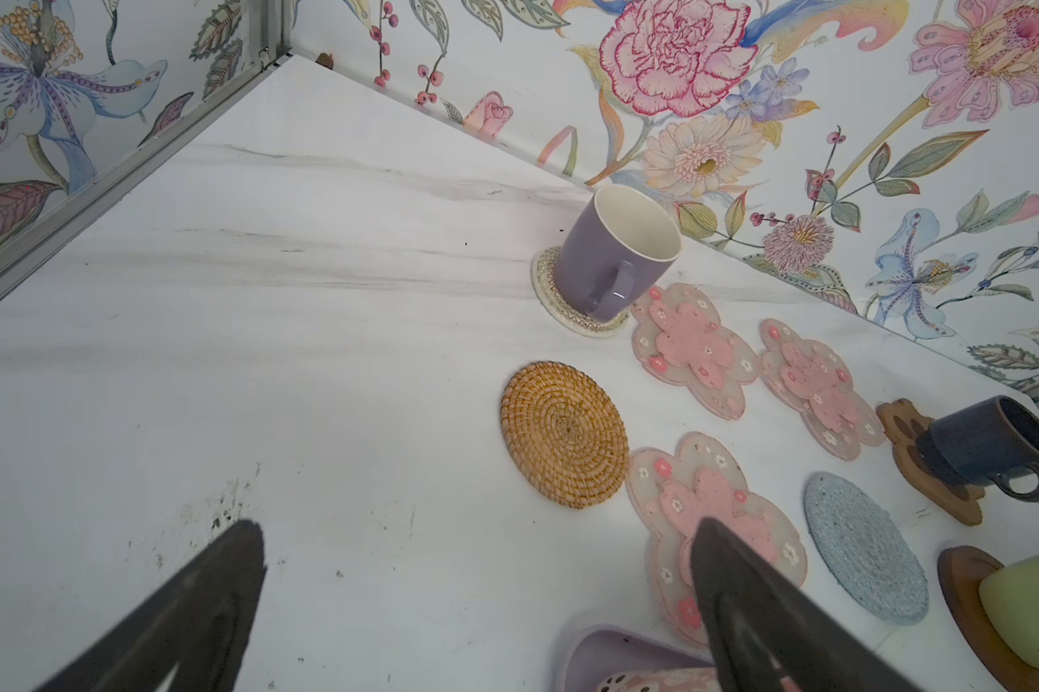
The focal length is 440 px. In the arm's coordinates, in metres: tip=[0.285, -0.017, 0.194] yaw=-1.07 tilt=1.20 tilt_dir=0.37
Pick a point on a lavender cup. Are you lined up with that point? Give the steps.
Lavender cup: at (622, 247)
Spot straight below the gripper: (357, 641)
Error right in the picture ≈ 0.155 m
Error up in the picture ≈ 0.230 m
Picture right, in the arm's axes = (cos(yaw), sin(yaw)) = (cos(-1.07), sin(-1.07)) = (0.480, -0.877)
Picture up, in the arm's axes = (-sin(yaw), cos(yaw)) = (0.877, 0.480)
Move = error right · picture right + error up · picture up = 0.155 · (0.480, -0.877) + 0.230 · (0.877, 0.480) = (0.276, -0.026) m
New position = tip + move = (0.285, -0.017) + (0.276, -0.026) = (0.561, -0.043) m
Length of the move = √(0.276² + (-0.026)²) = 0.277 m
Lined up (within 0.02 m)? 0.277 ≥ 0.02, so no
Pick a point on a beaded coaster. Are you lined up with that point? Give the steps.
Beaded coaster: at (560, 310)
Spot straight below the gripper: (357, 641)
Error right in the picture ≈ 0.147 m
Error up in the picture ≈ 0.235 m
Picture right, in the arm's axes = (cos(yaw), sin(yaw)) = (cos(-1.07), sin(-1.07)) = (0.480, -0.877)
Picture up, in the arm's axes = (-sin(yaw), cos(yaw)) = (0.877, 0.480)
Move = error right · picture right + error up · picture up = 0.147 · (0.480, -0.877) + 0.235 · (0.877, 0.480) = (0.277, -0.016) m
New position = tip + move = (0.285, -0.017) + (0.277, -0.016) = (0.562, -0.033) m
Length of the move = √(0.277² + (-0.016)²) = 0.277 m
Lined up (within 0.02 m)? 0.277 ≥ 0.02, so no
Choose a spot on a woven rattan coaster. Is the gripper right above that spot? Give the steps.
Woven rattan coaster: at (560, 419)
Spot straight below the gripper: (357, 641)
Error right in the picture ≈ 0.132 m
Error up in the picture ≈ 0.132 m
Picture right, in the arm's axes = (cos(yaw), sin(yaw)) = (cos(-1.07), sin(-1.07)) = (0.480, -0.877)
Picture up, in the arm's axes = (-sin(yaw), cos(yaw)) = (0.877, 0.480)
Move = error right · picture right + error up · picture up = 0.132 · (0.480, -0.877) + 0.132 · (0.877, 0.480) = (0.179, -0.052) m
New position = tip + move = (0.285, -0.017) + (0.179, -0.052) = (0.464, -0.069) m
Length of the move = √(0.179² + (-0.052)²) = 0.186 m
Lined up (within 0.02 m)? 0.186 ≥ 0.02, so no
